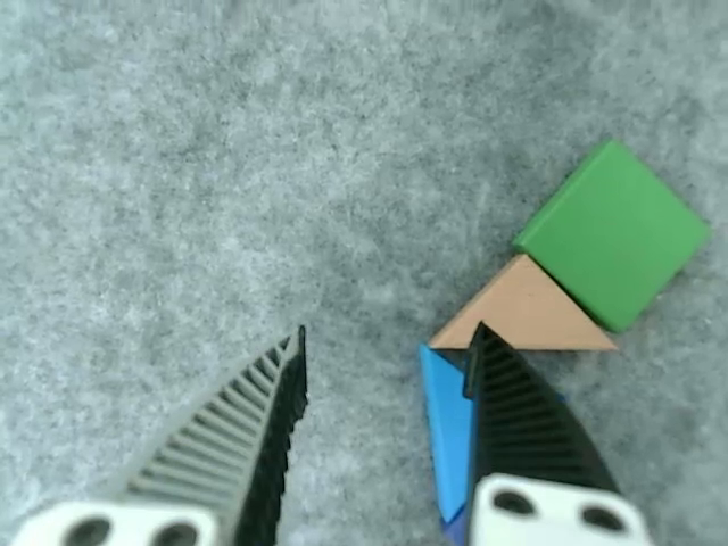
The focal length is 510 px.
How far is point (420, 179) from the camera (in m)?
0.137
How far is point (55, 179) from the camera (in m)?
0.138
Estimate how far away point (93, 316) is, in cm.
14.0
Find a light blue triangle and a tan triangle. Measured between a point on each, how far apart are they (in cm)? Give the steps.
Light blue triangle: at (446, 437), depth ≈ 13.4 cm
Tan triangle: at (526, 317), depth ≈ 13.0 cm
Offset across the image ≈ 3.7 cm
Depth offset = 13.4 − 13.0 = 0.4 cm
Distance = √(offset across the image² + depth offset²) = √(3.7² + 0.4²) = 3.7 cm
